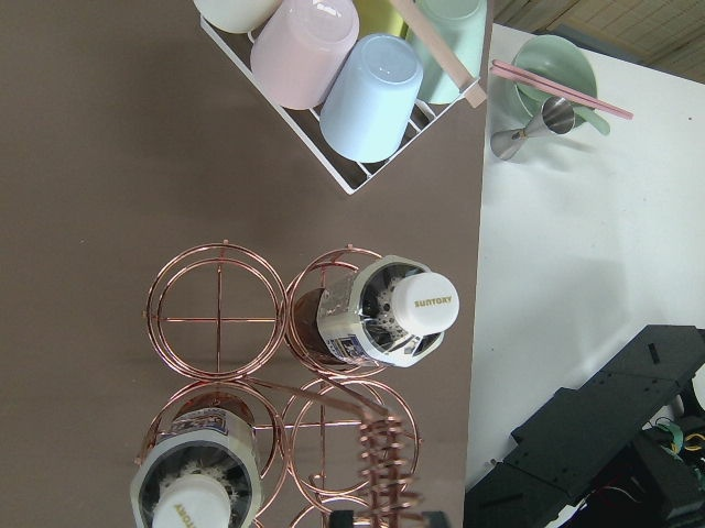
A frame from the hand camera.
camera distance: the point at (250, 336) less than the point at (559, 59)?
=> yes
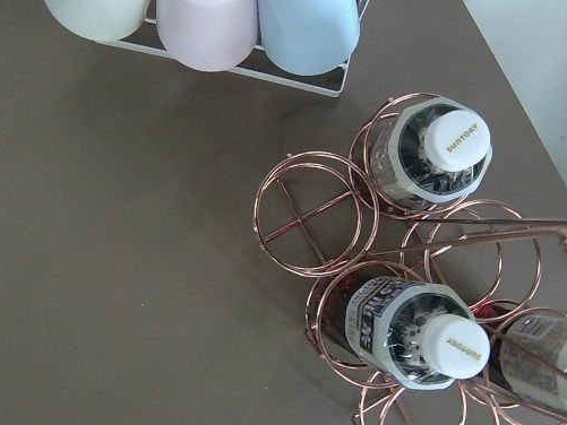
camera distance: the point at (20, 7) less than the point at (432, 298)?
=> no
